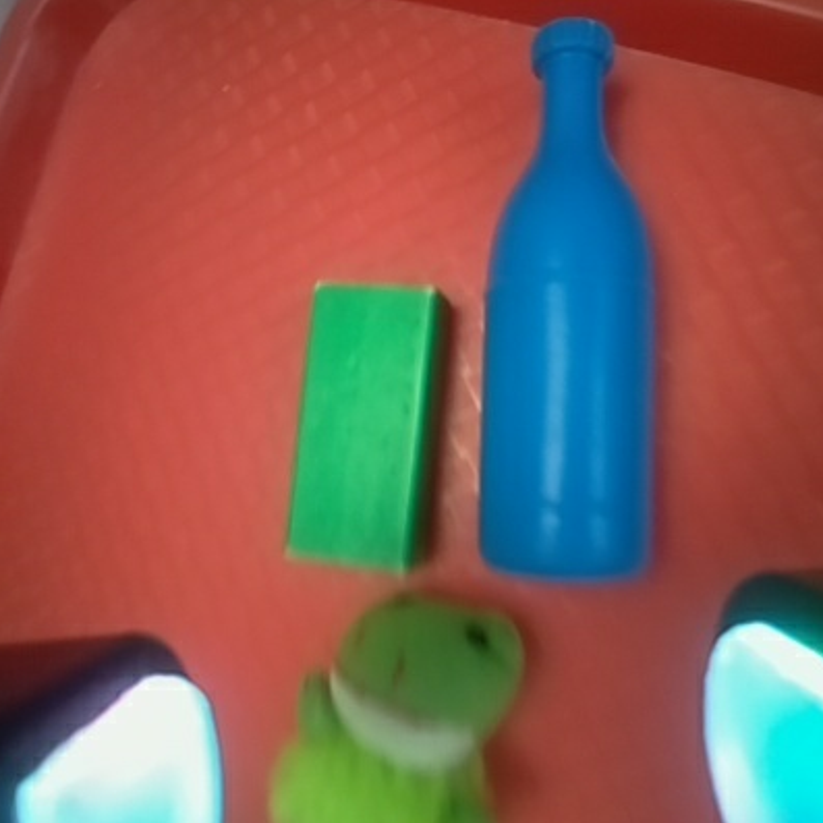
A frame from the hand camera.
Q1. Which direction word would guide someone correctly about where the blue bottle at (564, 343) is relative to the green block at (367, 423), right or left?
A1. Right.

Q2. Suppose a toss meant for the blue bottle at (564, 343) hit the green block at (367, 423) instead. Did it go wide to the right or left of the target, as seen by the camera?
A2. Left.

